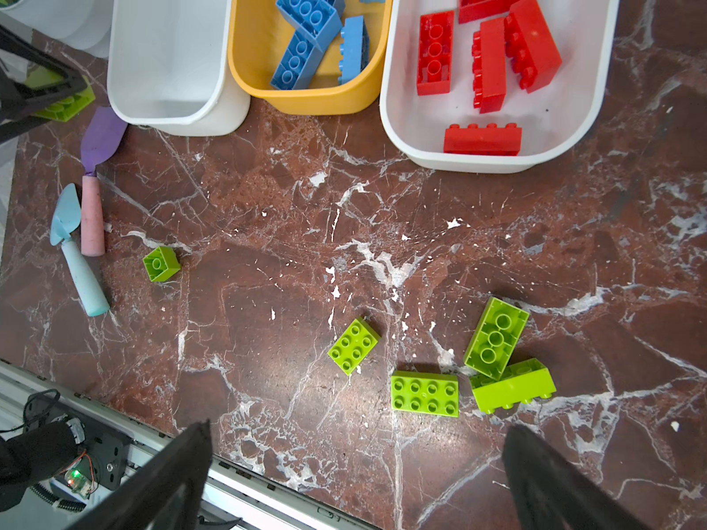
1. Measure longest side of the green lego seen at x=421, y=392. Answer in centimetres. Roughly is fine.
6 cm.
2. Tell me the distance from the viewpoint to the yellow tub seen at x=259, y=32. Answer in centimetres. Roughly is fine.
33 cm.
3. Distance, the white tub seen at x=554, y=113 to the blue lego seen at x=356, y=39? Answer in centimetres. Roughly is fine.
20 cm.
